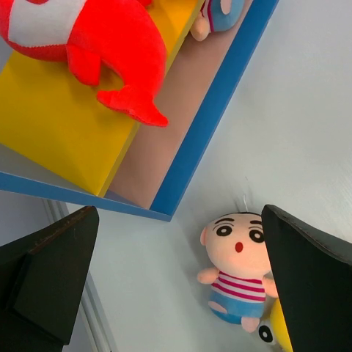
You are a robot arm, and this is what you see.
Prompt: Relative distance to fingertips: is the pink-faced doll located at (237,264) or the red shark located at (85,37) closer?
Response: The red shark, it's closer.

